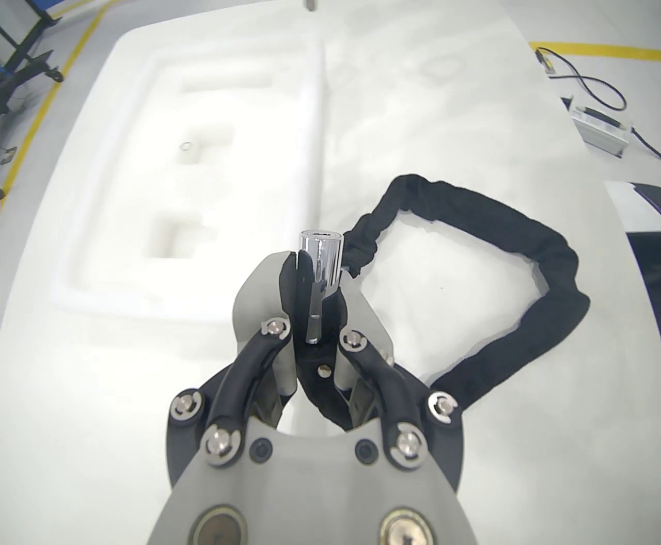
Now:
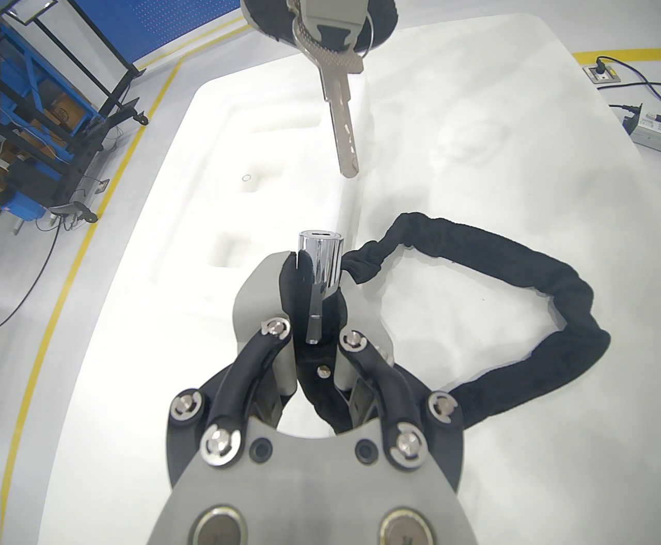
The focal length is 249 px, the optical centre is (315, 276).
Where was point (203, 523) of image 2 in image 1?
on the gripper
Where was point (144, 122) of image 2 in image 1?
[59, 78]
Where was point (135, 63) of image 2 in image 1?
[49, 10]
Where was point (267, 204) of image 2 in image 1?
[214, 179]
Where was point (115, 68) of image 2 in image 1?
[26, 16]
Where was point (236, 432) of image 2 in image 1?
on the gripper
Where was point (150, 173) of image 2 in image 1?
[66, 138]
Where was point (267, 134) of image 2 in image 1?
[210, 94]
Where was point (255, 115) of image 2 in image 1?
[193, 69]
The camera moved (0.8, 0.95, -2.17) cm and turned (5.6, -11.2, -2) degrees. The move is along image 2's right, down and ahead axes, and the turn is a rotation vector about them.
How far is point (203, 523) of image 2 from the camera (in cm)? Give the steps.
Match in image 1: it moves with the camera, so can't triangulate
Depth by eye ≈ 4.7 cm
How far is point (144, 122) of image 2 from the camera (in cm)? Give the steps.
Match in image 1: (59, 78)
Lens distortion: too large to triangulate
Depth by eye ≈ 191.8 cm
